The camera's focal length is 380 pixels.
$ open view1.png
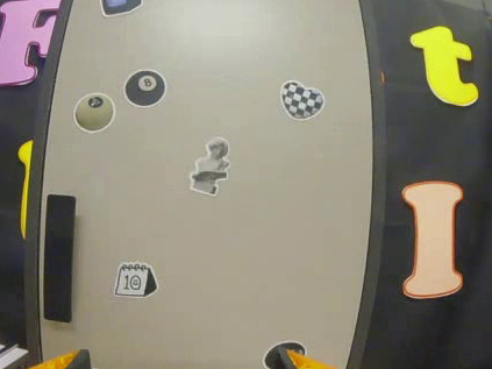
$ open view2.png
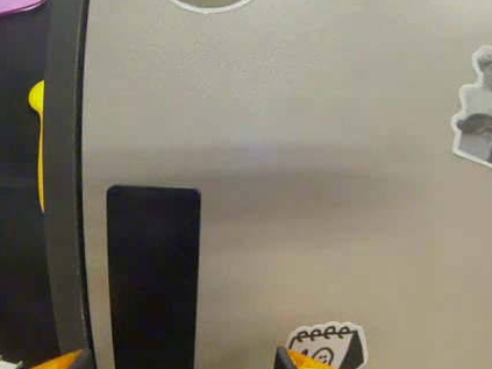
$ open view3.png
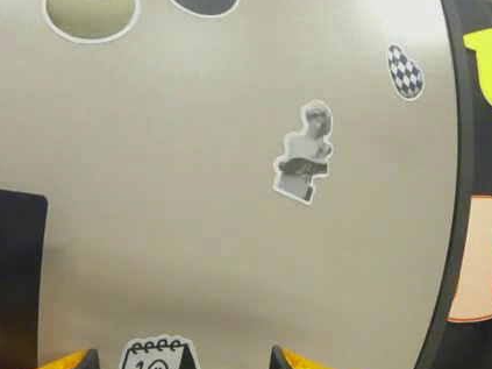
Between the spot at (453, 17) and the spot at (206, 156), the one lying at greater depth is the spot at (453, 17).
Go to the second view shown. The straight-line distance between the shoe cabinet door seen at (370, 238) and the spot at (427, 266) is 4 centimetres.
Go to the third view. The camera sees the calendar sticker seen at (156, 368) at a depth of 15 centimetres.
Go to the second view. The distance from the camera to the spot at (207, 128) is 15 centimetres.
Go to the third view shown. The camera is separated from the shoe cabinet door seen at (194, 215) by 16 centimetres.
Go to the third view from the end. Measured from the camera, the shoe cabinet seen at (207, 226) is 38 centimetres away.
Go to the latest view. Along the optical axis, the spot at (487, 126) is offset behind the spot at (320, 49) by 52 centimetres.
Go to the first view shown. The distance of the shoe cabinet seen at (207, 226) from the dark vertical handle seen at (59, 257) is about 16 centimetres.
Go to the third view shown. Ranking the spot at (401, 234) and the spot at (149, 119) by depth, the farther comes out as the spot at (401, 234).
